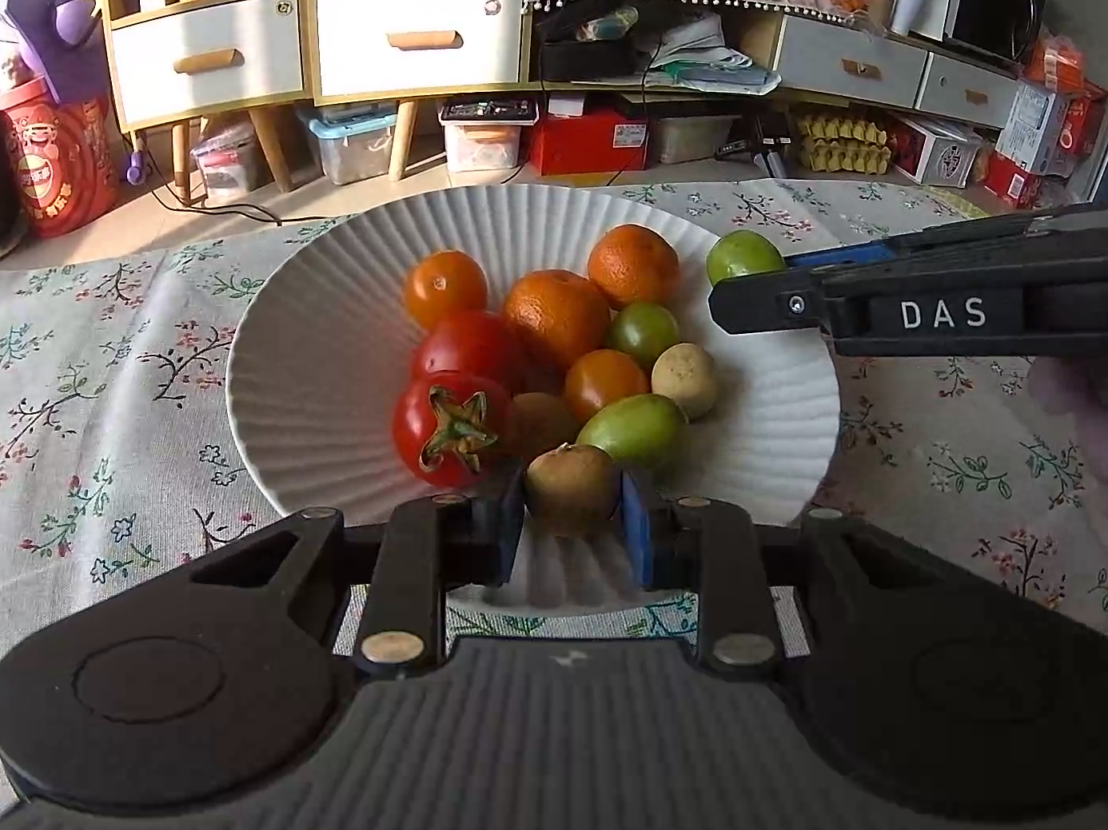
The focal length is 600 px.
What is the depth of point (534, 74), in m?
1.003
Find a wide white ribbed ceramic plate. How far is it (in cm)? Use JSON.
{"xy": [323, 344], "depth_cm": 19.9}
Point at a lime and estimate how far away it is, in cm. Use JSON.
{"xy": [736, 255], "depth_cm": 18.9}
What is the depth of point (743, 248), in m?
0.188
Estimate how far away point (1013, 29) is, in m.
1.111
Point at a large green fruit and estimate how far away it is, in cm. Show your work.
Location: (638, 431)
Edge pixels: (600, 410), (678, 446)
Apparent size = √((678 − 600)² + (446 − 410)²) = 86 px
Physical size ≈ 2.5 cm
Distance = focal length × physical size ÷ apparent size = 600 × 2.5 ÷ 86 = 17.4 cm
